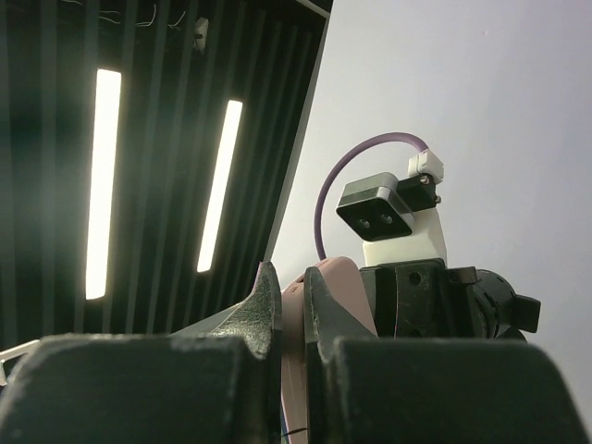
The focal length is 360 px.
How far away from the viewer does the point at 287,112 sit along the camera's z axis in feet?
8.147

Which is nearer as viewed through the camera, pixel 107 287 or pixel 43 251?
pixel 43 251

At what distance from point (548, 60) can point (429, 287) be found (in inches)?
23.84

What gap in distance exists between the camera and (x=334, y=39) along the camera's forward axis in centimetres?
82.8

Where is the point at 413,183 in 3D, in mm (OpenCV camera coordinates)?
(70, -26, 224)

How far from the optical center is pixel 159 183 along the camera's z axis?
189.6 centimetres

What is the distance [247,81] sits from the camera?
211.6 centimetres

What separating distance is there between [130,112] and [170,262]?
2.937 ft

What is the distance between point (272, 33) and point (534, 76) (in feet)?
6.087

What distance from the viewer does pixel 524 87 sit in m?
0.622

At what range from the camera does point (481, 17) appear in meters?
0.640

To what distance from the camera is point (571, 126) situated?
0.595 meters

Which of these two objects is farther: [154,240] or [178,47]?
[154,240]

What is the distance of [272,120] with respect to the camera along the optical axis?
7.888ft

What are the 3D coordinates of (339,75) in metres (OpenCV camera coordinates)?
(0.094, -0.350, 0.839)

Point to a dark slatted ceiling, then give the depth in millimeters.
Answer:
[167, 93], 1754 millimeters

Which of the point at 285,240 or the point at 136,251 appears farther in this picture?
the point at 136,251

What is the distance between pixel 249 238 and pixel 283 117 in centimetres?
89.0
